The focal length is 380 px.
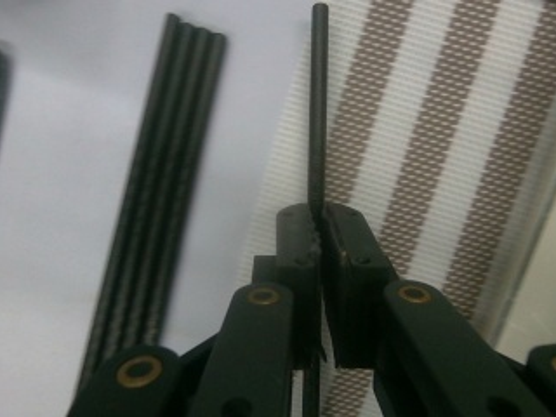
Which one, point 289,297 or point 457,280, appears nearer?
point 289,297

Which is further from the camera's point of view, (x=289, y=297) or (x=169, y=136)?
(x=169, y=136)

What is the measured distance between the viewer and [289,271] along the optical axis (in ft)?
0.238

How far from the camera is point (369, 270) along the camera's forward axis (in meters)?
0.071

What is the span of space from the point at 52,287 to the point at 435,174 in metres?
0.123

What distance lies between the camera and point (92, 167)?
0.380 feet

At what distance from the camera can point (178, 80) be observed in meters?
0.109

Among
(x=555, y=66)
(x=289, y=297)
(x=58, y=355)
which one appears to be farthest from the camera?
(x=58, y=355)

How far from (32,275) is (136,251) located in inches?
1.46

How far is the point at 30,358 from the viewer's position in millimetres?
125

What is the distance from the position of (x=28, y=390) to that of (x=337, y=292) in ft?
0.382

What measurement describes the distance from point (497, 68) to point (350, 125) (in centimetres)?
4.3

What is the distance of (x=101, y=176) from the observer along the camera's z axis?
4.56 inches

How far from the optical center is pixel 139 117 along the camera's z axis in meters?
0.113

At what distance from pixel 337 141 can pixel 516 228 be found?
58 mm

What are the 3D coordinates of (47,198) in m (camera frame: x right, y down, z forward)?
(-0.072, -0.003, 0.118)

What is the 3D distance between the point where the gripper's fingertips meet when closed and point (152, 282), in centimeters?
5.1

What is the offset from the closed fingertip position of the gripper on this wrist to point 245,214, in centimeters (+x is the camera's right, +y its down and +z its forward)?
(-1.9, -0.5, 0.2)

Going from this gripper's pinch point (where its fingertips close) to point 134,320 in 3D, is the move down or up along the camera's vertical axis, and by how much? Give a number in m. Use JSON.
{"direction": "down", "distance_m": 0.028}

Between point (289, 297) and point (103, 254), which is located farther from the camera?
point (103, 254)

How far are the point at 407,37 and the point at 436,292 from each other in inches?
2.87

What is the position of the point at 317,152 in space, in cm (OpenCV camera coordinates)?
(1.1, -1.6, 10.8)

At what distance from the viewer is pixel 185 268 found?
0.117 metres

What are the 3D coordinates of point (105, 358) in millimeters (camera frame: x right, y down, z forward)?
(-55, 48, 120)

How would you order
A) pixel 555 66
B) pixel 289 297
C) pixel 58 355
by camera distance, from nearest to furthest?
1. pixel 289 297
2. pixel 555 66
3. pixel 58 355

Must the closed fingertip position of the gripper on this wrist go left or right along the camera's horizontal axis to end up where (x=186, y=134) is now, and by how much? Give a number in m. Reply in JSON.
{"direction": "left", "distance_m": 0.036}

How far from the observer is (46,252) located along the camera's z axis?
12.0 centimetres
